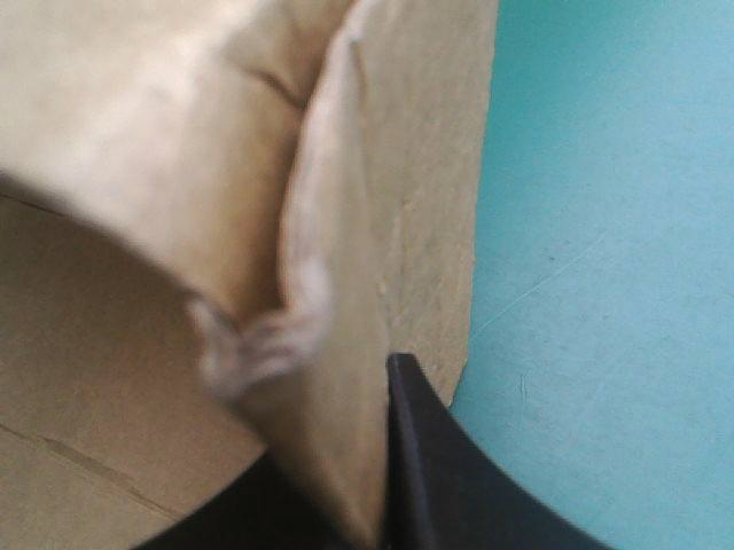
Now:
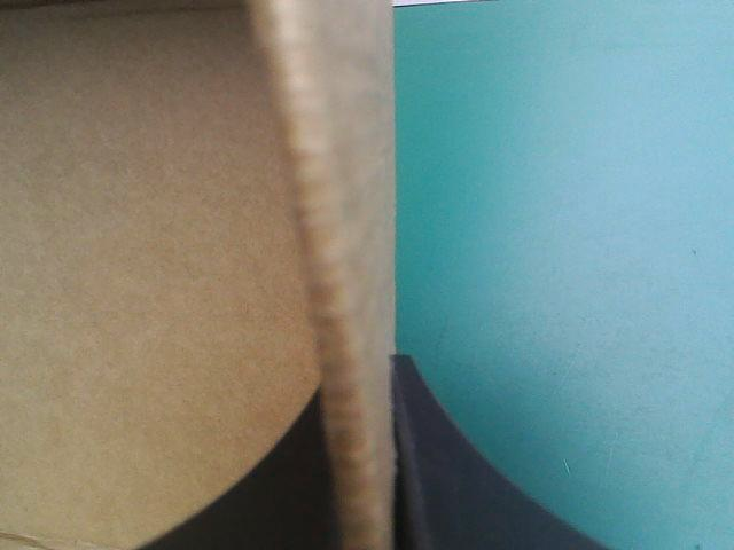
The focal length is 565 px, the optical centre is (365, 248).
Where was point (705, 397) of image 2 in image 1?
out of view
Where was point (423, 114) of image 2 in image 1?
out of view
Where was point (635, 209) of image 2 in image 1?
out of view
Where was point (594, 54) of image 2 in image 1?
out of view
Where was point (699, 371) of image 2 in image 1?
out of view
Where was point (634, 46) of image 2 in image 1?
out of view
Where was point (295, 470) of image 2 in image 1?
on the gripper
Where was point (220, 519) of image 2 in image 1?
on the gripper
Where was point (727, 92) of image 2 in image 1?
out of view
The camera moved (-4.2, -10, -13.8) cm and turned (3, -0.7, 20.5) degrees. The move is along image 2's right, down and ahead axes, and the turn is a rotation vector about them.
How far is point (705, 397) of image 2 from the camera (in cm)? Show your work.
Same point in image 1: out of view, so can't triangulate
Depth ≈ 33.3 cm
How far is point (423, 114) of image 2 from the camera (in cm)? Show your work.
Same point in image 1: out of view, so can't triangulate
Depth ≈ 47.9 cm
